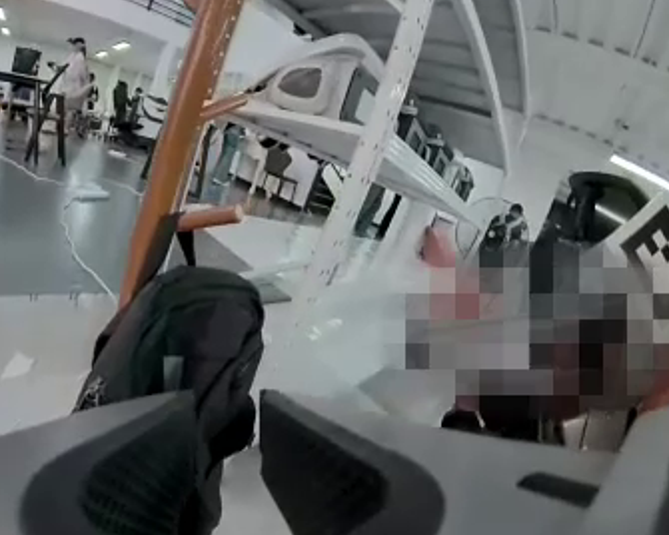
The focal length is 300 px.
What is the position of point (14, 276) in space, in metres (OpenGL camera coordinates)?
(-1.049, -0.052, -0.630)

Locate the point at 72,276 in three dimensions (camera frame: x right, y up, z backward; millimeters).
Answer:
(-928, -49, -808)

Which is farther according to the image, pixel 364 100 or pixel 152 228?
pixel 364 100

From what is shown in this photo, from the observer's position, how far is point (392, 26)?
848mm

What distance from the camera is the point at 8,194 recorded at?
39.65 inches

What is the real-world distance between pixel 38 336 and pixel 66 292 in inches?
7.13

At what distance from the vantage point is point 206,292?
0.970ft

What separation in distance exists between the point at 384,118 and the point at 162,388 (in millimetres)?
524

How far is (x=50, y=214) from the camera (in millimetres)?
1086

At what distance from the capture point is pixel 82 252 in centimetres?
96.5

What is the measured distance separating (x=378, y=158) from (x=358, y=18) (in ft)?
2.261

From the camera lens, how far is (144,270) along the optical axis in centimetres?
25.8

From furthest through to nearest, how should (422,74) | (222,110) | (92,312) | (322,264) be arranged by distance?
(422,74) → (92,312) → (322,264) → (222,110)

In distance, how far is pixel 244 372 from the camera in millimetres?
358

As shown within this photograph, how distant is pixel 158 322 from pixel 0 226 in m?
1.410

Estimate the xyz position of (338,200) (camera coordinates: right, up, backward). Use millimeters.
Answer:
(10, 121, -557)

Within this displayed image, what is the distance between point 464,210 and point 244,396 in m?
1.199

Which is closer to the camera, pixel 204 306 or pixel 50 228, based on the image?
pixel 204 306

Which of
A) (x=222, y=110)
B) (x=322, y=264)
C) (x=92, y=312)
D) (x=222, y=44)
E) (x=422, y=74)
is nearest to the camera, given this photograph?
(x=222, y=44)

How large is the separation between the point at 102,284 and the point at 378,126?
1029mm

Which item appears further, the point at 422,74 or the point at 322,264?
the point at 422,74

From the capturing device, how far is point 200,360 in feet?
0.958

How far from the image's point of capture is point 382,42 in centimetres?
97.8
